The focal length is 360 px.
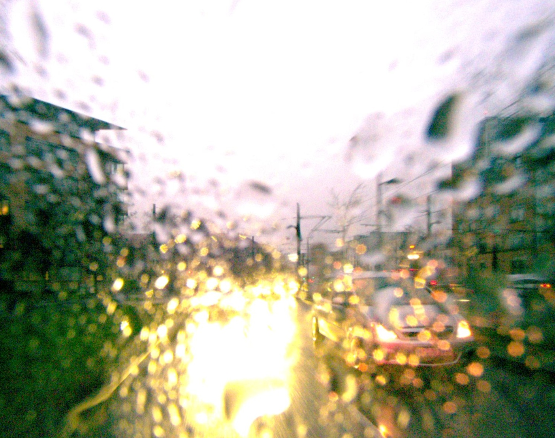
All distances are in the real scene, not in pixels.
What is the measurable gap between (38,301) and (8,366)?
19024 millimetres

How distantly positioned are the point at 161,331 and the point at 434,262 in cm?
2720

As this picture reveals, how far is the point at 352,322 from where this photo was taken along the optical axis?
633 cm

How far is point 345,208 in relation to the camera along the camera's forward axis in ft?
64.3

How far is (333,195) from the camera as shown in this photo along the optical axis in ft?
64.7

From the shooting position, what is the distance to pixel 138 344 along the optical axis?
7650 mm

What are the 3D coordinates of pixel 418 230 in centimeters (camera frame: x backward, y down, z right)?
(-3191, 116, 1118)

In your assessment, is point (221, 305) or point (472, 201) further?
point (472, 201)

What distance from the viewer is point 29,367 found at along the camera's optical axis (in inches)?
210

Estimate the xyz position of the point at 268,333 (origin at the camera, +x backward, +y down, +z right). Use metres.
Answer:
(-10.49, 3.42, -0.28)

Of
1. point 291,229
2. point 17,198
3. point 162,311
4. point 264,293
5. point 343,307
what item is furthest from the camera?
point 17,198

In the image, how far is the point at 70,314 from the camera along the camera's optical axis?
13241mm

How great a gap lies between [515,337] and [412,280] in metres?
39.3

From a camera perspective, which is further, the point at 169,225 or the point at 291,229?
the point at 169,225

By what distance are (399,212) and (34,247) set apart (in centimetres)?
3325

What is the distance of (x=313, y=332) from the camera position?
8527mm

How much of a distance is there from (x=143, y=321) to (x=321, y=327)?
271 inches

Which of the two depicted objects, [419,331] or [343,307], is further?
[343,307]

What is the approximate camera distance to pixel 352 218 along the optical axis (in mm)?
18674

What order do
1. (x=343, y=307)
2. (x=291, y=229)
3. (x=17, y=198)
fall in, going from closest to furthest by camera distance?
(x=343, y=307) < (x=291, y=229) < (x=17, y=198)

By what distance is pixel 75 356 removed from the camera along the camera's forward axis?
6178 millimetres

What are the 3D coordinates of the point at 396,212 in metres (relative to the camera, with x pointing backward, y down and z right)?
(-32.85, -0.30, 9.68)

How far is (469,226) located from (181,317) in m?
57.0
